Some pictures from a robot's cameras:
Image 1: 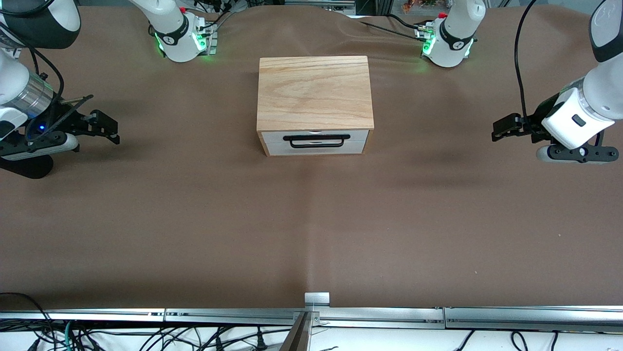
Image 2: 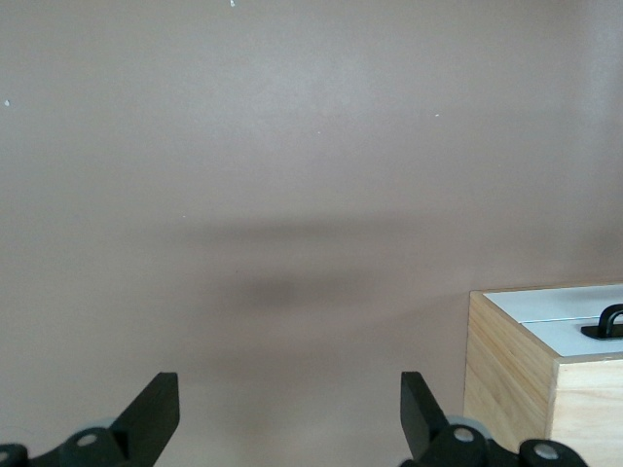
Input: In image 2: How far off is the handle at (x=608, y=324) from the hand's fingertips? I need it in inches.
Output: About 17.2 inches
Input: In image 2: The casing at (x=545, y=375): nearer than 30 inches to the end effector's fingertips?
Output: Yes
